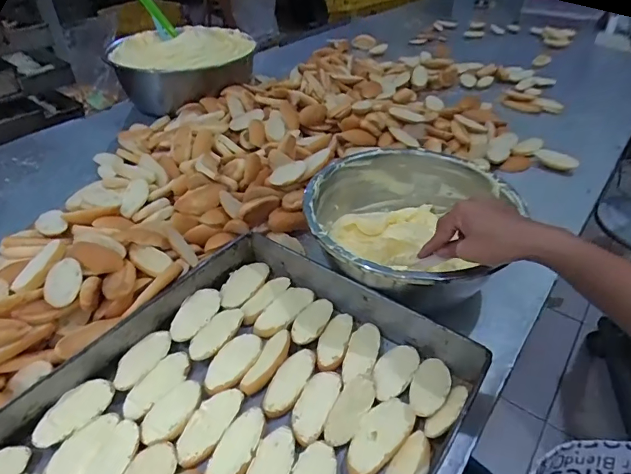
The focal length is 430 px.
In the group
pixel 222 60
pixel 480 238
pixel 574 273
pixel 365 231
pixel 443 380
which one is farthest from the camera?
pixel 222 60

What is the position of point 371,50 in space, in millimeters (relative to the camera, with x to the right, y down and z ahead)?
(191, -637, 1465)

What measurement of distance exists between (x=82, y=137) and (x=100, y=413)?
72.8 centimetres

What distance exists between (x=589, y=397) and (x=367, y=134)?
3.417 ft

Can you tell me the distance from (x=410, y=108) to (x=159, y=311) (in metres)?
0.716

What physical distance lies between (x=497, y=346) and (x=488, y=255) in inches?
7.45

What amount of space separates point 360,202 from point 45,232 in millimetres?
489

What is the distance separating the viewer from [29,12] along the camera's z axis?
2.022 metres

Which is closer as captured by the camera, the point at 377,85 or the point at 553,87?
the point at 377,85

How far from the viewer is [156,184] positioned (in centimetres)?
73.9

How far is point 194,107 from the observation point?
98.5 cm

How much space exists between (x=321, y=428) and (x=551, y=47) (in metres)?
1.636

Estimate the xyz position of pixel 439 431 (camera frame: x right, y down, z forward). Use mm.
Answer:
(125, 196, 439)

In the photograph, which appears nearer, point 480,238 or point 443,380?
point 480,238

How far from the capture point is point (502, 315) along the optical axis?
0.584 m

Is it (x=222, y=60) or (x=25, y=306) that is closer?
(x=25, y=306)

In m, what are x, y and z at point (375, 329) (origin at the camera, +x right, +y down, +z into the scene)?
(0.075, 0.116, 0.546)

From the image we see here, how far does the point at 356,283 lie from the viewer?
0.541m

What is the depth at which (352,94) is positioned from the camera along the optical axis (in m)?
1.091

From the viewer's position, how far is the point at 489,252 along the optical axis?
1.413 ft

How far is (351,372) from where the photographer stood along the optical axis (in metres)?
0.503

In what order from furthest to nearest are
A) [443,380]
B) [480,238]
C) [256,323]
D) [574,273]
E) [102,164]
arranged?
[102,164] > [256,323] > [443,380] > [480,238] > [574,273]

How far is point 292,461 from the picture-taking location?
16.77 inches
